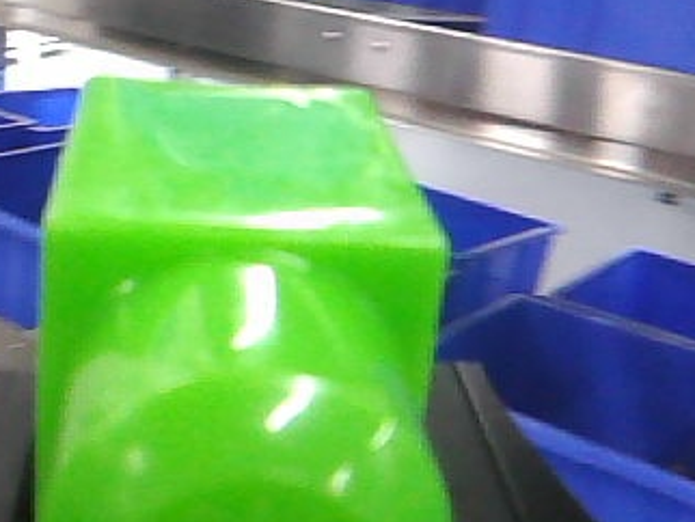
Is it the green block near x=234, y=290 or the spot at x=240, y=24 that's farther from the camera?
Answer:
the spot at x=240, y=24
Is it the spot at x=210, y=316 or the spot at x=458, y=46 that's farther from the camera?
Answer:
the spot at x=458, y=46
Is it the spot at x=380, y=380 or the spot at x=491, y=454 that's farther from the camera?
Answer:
the spot at x=491, y=454
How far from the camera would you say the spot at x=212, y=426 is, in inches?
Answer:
3.1 inches
